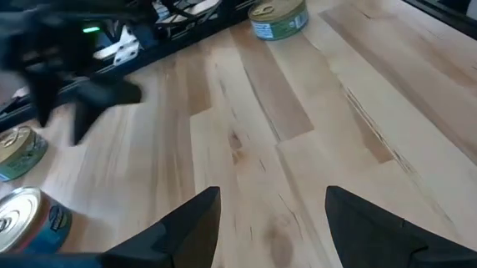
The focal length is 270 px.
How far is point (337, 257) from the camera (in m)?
0.188
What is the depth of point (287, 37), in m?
0.393
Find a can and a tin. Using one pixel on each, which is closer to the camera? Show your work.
Can: pixel (27, 220), depth ≈ 25.9 cm
Tin: pixel (278, 16), depth ≈ 37.5 cm
Compare the depths: 25.9 < 37.5
Closer to the camera: can
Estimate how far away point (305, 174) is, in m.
0.239
